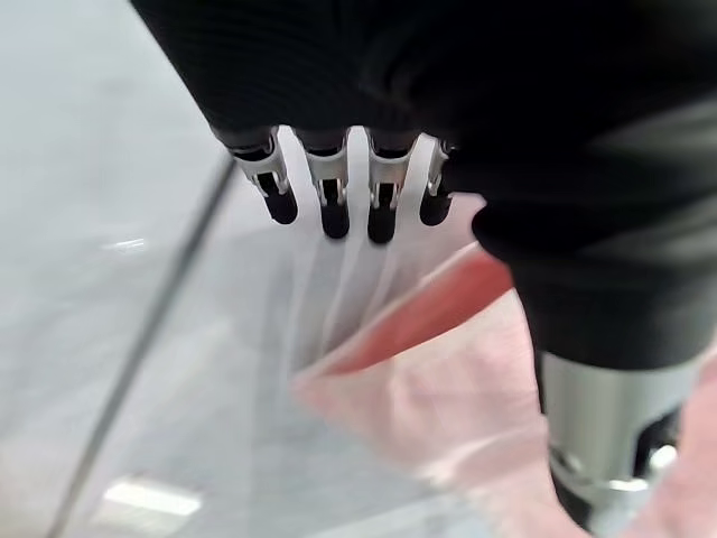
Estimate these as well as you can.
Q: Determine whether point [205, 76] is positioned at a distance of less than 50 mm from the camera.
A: no
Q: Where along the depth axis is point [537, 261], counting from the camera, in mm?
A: 63
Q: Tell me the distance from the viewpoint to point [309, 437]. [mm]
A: 335
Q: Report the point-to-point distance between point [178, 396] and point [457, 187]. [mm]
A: 299
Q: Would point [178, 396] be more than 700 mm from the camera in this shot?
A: no
